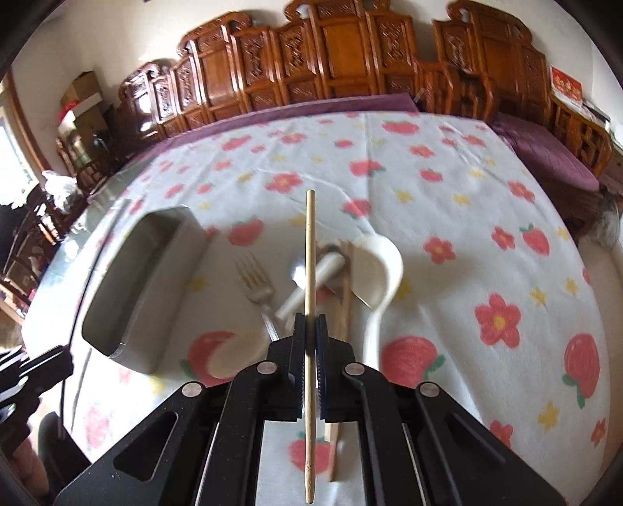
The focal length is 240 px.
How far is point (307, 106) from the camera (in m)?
0.929
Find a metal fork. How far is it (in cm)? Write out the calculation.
Position in the image: (254, 278)
Opposite edges: (251, 301), (274, 291)
Apparent size = sqrt((274 - 251)^2 + (301 - 291)^2) = 25 px
Actual size: about 2.5 cm
Depth = focal length * actual size / apparent size = 240 * 2.5 / 25 = 24.0 cm
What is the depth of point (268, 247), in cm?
27.1
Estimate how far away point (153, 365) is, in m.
0.196
